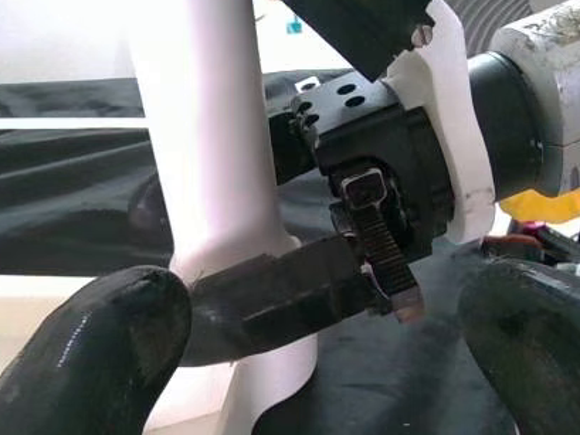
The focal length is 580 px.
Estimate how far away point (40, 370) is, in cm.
6.5
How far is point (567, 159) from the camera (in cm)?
17.0
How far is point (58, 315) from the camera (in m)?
0.076
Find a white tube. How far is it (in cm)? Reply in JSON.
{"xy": [193, 38], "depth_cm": 15.8}
